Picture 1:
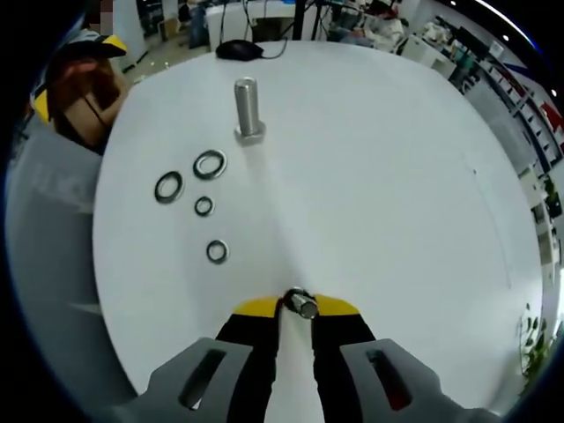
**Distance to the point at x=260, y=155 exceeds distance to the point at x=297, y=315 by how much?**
4.9 cm, approximately.

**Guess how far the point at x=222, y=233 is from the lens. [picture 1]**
Somewhere near 14.7 cm.

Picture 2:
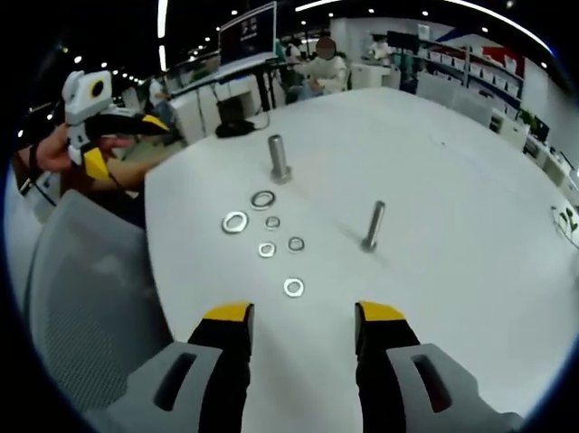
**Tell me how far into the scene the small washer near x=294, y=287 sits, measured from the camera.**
That's 17.0 cm.

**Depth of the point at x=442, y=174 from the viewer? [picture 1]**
Roughly 19.6 cm from the viewpoint.

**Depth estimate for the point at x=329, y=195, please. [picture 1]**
16.7 cm or so.

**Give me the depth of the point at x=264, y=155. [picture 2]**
That's 33.7 cm.

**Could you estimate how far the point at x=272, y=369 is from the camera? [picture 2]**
About 12.1 cm.

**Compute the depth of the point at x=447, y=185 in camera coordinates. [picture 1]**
Around 19.0 cm.

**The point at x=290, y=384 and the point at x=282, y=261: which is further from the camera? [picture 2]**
Farther: the point at x=282, y=261

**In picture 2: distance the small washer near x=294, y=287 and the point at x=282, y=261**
Somewhere around 3.0 cm.

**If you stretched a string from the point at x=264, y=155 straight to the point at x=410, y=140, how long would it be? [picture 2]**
I'd say 31.3 cm.

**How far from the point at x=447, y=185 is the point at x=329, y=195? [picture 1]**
Approximately 18.7 cm.

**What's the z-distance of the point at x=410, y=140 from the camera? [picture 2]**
Roughly 34.2 cm.

